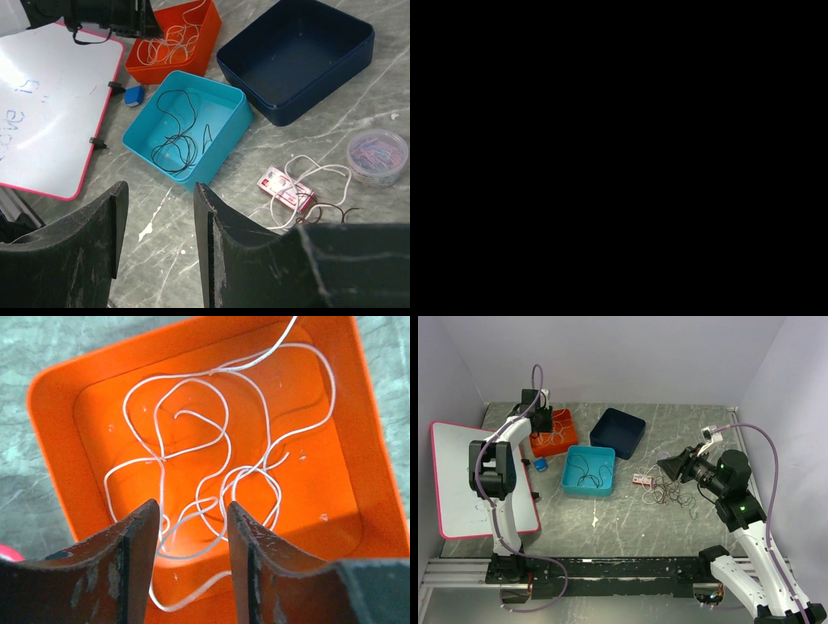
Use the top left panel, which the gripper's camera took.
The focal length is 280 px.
- Which direction and how far sideways to align the fingertips with the clip tub at (377, 153)?
- Maybe 25.4 cm right.
- Determine whether the small pack at (285, 186) is positioned to the right of the gripper in the frame.
- yes
- would 30 cm of forward travel leave the gripper short of the small pack at (285, 186)
- no
- The clip tub at (377, 153) — how far ahead of the fingertips along the approach axis?
- 13.3 cm from the fingertips.
